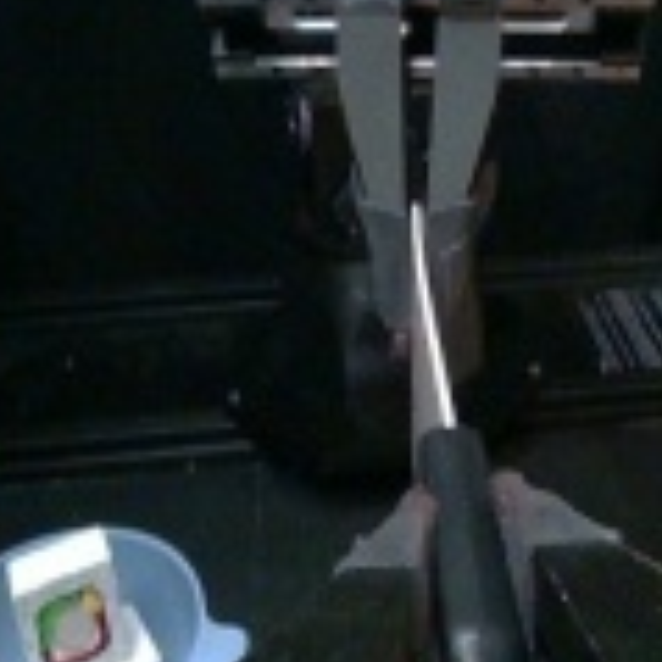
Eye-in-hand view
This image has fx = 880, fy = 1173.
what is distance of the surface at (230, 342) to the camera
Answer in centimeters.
About 66.5 centimeters.
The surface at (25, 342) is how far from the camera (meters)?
0.681 meters.
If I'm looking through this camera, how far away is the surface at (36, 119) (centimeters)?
The camera is 71.7 centimeters from the surface at (36, 119).
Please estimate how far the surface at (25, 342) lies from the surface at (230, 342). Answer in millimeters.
~152 millimeters
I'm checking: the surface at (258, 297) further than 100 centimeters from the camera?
No
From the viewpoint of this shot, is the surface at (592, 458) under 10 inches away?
No
